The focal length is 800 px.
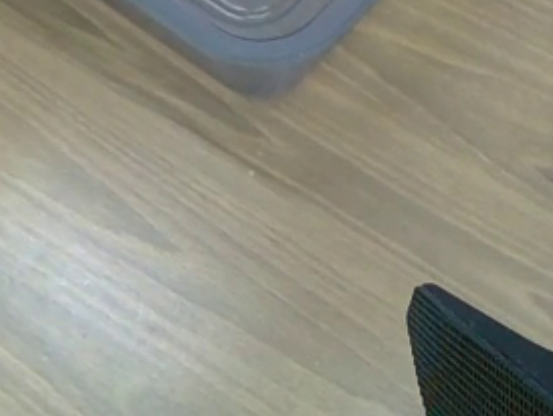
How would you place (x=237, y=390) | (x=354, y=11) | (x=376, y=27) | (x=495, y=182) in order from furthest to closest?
(x=376, y=27), (x=495, y=182), (x=237, y=390), (x=354, y=11)

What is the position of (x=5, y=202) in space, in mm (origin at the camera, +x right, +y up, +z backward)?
(-135, 3, -387)

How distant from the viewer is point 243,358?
0.361 m

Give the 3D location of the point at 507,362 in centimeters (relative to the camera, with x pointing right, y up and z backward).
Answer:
(3.0, -2.0, -10.7)

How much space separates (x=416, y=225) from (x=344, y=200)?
3.6 centimetres

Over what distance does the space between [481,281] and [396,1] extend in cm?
15.8

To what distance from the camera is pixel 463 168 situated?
1.300 feet

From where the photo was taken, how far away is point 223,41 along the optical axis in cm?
33.1

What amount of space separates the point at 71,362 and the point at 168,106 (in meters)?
0.138

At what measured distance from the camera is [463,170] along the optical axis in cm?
39.6

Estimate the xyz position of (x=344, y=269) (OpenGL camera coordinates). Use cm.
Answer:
(3.1, -2.9, -37.7)

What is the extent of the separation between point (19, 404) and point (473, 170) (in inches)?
9.46

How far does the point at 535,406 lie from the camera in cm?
9.6

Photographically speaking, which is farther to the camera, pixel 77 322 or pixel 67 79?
pixel 67 79

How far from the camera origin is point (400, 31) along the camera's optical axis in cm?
42.6

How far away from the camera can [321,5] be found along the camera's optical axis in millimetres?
432

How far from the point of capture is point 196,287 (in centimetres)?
37.2

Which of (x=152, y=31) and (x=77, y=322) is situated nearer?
(x=77, y=322)

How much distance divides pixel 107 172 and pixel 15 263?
6.4cm

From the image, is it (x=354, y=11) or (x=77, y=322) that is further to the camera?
(x=77, y=322)

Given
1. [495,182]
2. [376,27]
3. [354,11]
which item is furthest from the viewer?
[376,27]

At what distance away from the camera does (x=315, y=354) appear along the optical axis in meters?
0.362

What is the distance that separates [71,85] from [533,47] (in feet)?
0.790
